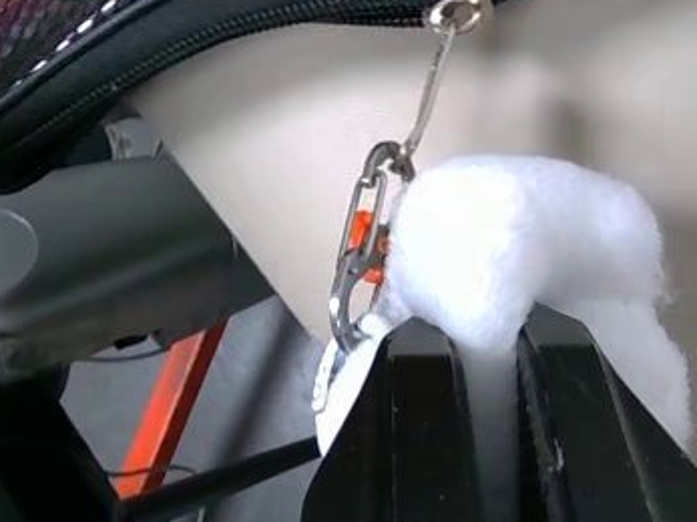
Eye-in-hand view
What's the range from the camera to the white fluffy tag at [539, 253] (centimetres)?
8.5 centimetres

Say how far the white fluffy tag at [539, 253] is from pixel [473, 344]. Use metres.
0.013 metres

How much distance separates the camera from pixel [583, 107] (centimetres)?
12.6 centimetres

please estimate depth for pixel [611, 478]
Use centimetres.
6.5 centimetres

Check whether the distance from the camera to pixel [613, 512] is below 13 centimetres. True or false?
true

